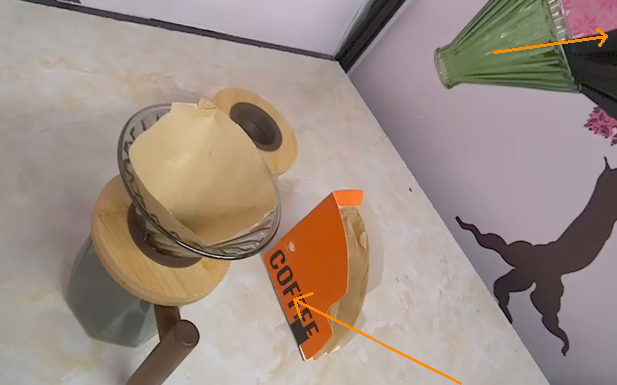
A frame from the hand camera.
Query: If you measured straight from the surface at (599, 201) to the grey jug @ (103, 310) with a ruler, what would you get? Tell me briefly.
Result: About 0.698 m apart.
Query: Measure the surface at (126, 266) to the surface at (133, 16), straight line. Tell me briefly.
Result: Roughly 0.487 m.
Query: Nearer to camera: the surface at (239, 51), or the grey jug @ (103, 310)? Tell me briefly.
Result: The grey jug @ (103, 310), I think.
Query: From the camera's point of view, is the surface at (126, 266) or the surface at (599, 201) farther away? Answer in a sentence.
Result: That's the surface at (599, 201).
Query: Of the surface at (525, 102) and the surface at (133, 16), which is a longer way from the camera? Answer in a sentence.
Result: The surface at (525, 102) sits farther back.
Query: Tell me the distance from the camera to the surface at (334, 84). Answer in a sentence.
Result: Its depth is about 0.863 m.
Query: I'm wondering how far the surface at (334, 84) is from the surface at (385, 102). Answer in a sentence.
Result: It comes to 0.140 m.
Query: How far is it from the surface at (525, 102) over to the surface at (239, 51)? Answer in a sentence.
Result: It comes to 0.462 m.
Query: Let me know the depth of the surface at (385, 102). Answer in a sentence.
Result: It's 0.955 m away.
